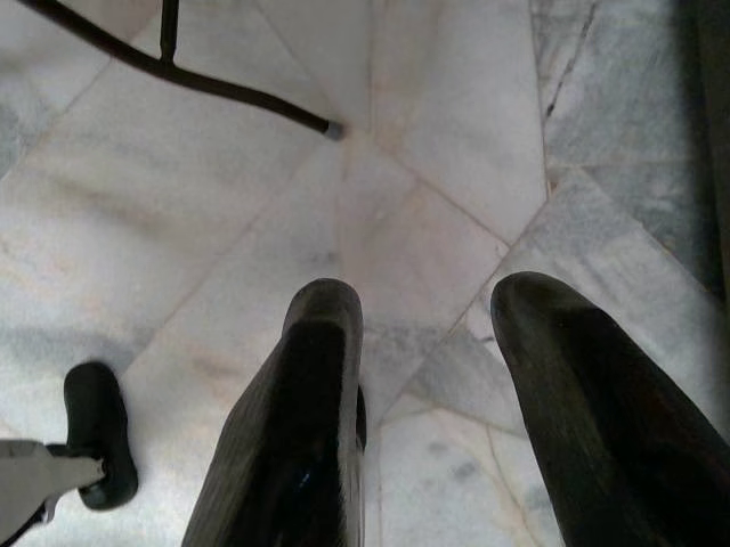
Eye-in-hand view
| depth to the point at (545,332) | 77 mm. |
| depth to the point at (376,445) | 628 mm. |
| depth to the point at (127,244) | 649 mm. |
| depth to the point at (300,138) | 668 mm. |
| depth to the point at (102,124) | 665 mm. |
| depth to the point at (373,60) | 686 mm. |
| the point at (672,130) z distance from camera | 691 mm. |
